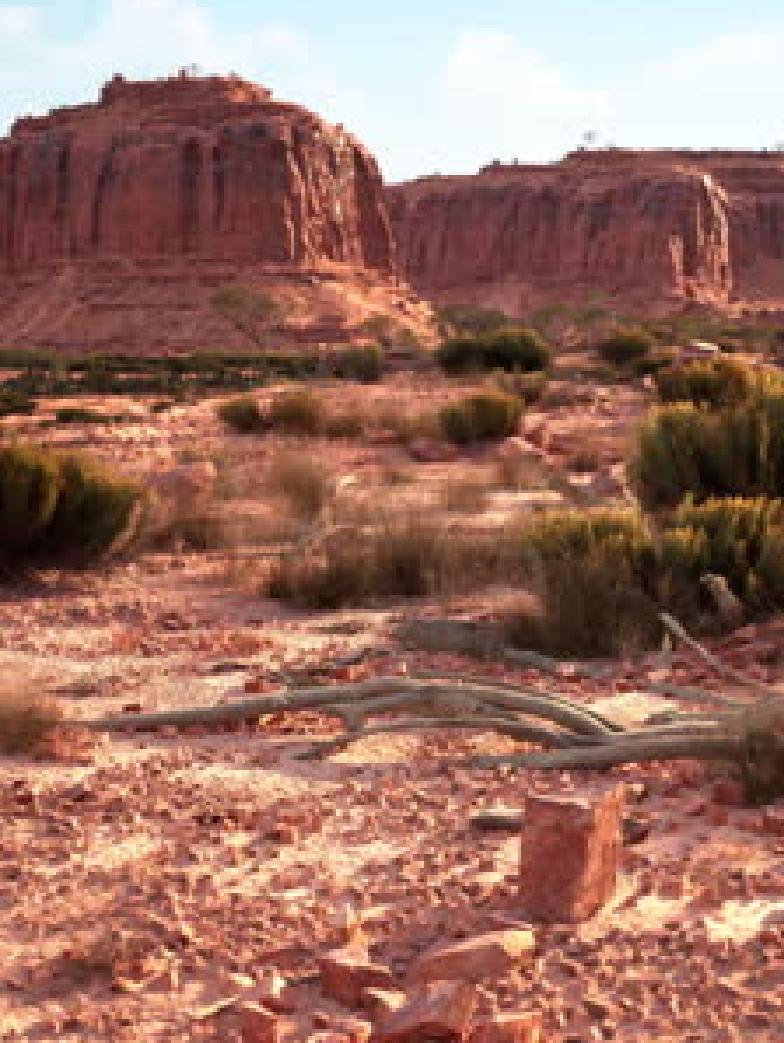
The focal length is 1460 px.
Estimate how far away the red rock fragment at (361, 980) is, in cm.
385.0
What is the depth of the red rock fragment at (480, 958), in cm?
392.8
